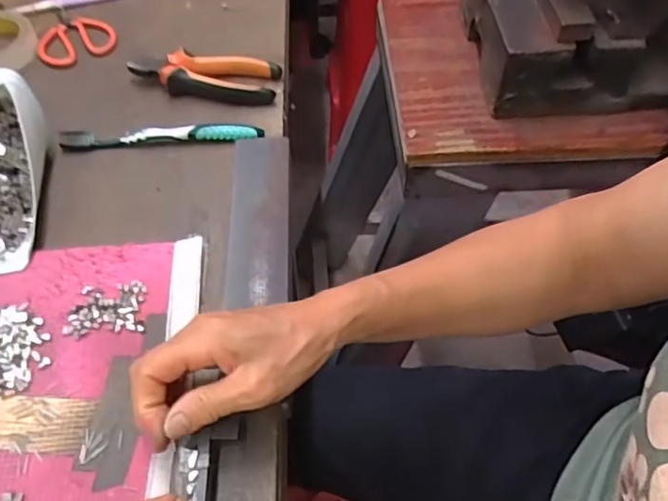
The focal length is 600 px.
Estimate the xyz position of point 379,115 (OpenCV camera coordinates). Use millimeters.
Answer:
(68, -204, 903)

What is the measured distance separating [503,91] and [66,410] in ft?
1.57

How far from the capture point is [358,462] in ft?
1.86

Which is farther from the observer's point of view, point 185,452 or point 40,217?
point 40,217

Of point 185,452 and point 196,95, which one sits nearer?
point 185,452

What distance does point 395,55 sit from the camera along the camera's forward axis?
0.69 meters

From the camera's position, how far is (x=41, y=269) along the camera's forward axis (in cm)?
45.6

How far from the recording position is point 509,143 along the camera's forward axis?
598mm

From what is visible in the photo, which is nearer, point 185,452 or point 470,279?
point 185,452

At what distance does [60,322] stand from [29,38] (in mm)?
396

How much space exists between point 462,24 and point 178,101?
1.156 ft

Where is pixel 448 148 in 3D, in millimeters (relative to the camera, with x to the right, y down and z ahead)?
(113, -102, 597)

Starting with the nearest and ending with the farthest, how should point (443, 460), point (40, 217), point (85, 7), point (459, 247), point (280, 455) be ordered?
point (280, 455)
point (459, 247)
point (40, 217)
point (443, 460)
point (85, 7)

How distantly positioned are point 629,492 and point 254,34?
0.57 meters

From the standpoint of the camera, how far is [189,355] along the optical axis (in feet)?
1.11

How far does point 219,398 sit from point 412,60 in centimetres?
48.0

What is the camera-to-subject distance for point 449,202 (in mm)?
652

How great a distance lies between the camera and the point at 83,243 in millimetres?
472

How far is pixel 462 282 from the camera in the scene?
0.40m

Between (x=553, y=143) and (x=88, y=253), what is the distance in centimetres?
44.6

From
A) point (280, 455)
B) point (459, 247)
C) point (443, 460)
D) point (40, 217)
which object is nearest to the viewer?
point (280, 455)

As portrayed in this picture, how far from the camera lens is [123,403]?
388mm

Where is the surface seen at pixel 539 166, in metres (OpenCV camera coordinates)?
(0.208, -0.086, 0.613)
